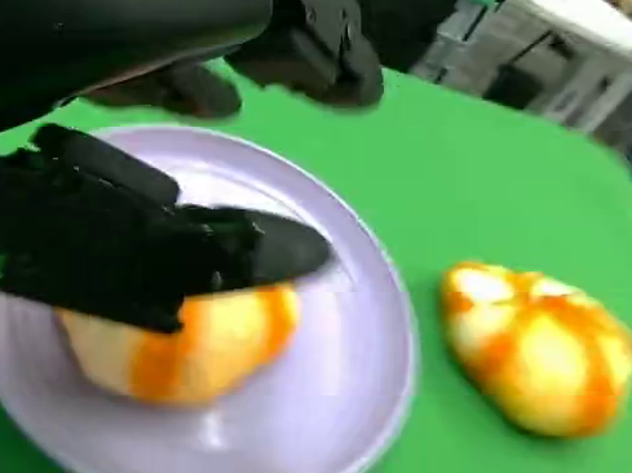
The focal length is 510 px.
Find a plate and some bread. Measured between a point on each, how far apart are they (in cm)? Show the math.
Plate: pixel (319, 414), depth: about 21.1 cm
Bread: pixel (237, 332), depth: about 19.6 cm
Gap in the image plane: about 5.1 cm
Depth gap = 21.1 - 19.6 = 1.5 cm
Distance = sqrt(gap in the image plane^2 + depth gap^2) = sqrt(5.1^2 + 1.5^2) = 5.3 cm
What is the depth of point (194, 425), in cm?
19.0
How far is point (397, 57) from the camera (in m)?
0.94
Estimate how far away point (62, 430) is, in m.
0.16
